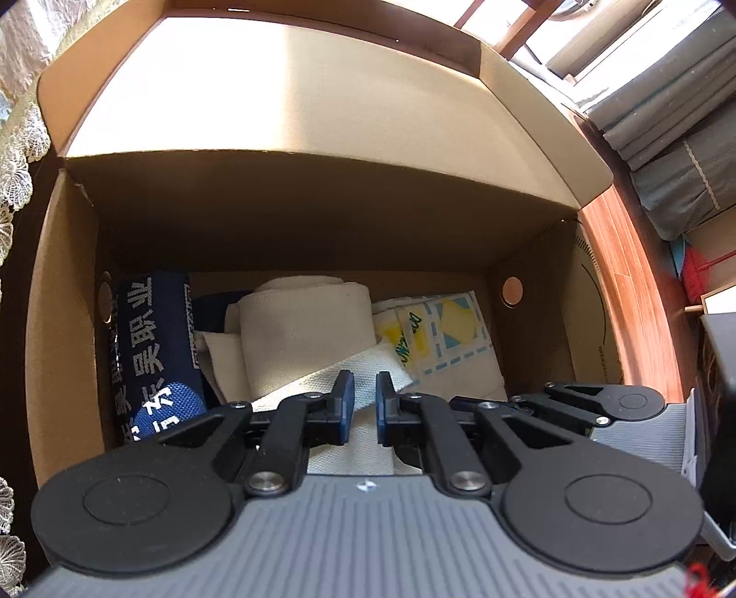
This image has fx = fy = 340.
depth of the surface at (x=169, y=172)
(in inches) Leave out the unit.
4.4

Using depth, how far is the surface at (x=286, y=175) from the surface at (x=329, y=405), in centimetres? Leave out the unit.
9.4

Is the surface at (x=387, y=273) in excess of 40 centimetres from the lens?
No

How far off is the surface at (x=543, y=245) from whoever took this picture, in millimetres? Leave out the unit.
245

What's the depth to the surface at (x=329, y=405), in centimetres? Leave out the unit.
10.3

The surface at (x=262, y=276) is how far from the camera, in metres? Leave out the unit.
0.199

